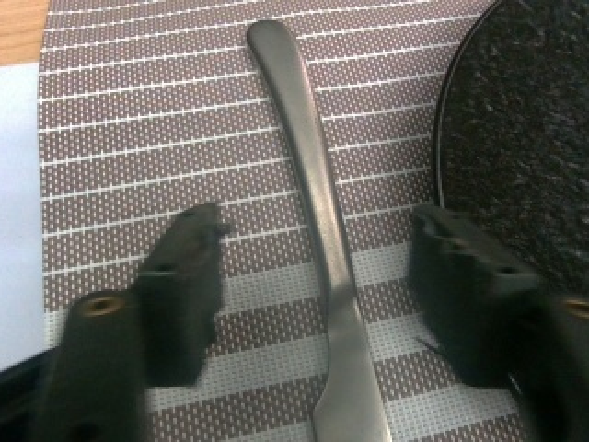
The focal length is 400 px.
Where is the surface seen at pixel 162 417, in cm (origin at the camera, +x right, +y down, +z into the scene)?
(-3.7, 5.5, 11.1)

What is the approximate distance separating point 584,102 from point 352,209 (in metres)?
0.089

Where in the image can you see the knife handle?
(323,242)

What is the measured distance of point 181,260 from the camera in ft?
0.250

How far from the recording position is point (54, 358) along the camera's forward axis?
0.057 meters

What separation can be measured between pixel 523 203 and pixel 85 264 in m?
0.137

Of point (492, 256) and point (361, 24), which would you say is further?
point (361, 24)

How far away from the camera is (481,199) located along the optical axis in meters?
0.120

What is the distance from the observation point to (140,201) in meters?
0.131

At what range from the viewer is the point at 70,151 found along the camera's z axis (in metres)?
0.135

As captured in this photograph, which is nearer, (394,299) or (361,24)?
(394,299)

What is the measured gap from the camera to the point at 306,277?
12.7 cm

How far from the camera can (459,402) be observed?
0.118 meters

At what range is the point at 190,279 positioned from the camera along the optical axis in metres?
0.074

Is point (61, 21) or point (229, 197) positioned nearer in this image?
point (229, 197)

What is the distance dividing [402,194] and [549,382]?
0.083m

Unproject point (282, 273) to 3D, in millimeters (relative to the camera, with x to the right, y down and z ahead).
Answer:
(-4, 17, 127)

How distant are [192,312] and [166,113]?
0.305 feet
